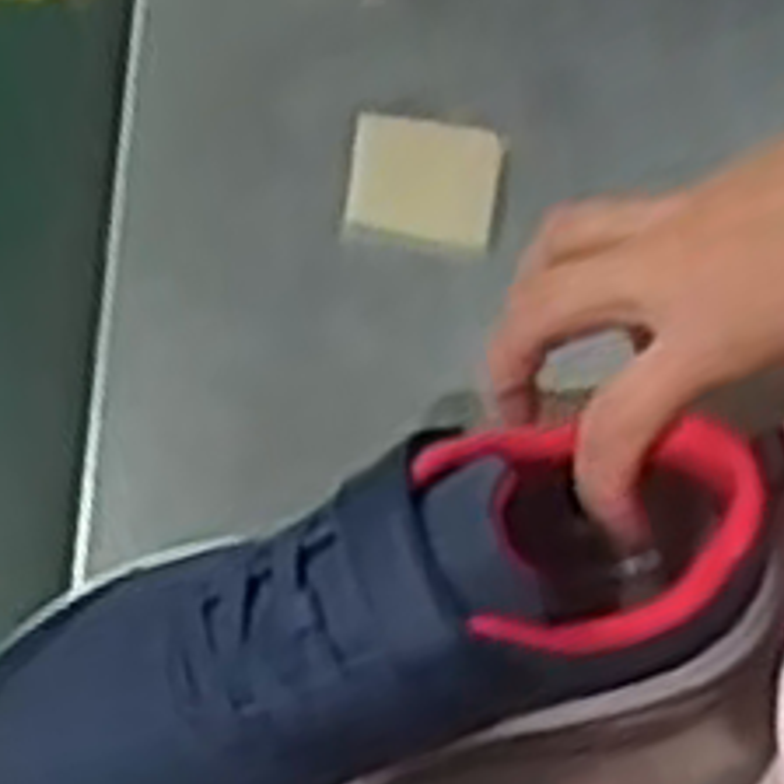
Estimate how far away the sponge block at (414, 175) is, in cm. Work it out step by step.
Edges: (347, 172), (500, 194)
Physical span ≈ 5.0 cm
Span in pixels = √((500 − 347)² + (194 − 172)²) = 155 px
Focal length ≈ 2310 px
Distance from the camera = focal length × physical span / span in pixels = 2310 × 5.0 / 155 = 74.5 cm
